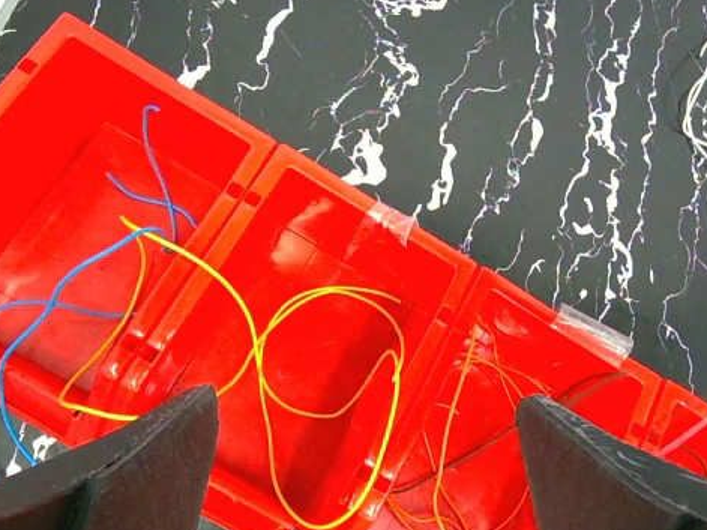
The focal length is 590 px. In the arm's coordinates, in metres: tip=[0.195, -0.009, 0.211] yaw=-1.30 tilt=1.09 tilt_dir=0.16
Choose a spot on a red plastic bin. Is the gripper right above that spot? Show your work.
Red plastic bin: at (14, 203)
Where the gripper would land: (299, 432)
Error right in the image ≈ -0.160 m
Error up in the image ≈ 0.116 m
Image right, in the arm's axes = (cos(yaw), sin(yaw)) = (cos(-1.30), sin(-1.30)) = (0.267, -0.964)
Image up, in the arm's axes = (-sin(yaw), cos(yaw)) = (0.964, 0.267)
Move = error right × image right + error up × image up = -0.160 × (0.267, -0.964) + 0.116 × (0.964, 0.267) = (0.069, 0.185) m
Goal = tip + move = (0.195, -0.009) + (0.069, 0.185) = (0.264, 0.176) m
Length of the move = √(0.069² + 0.185²) = 0.197 m
Lined up (within 0.02 m)? 0.197 ≥ 0.02, so no
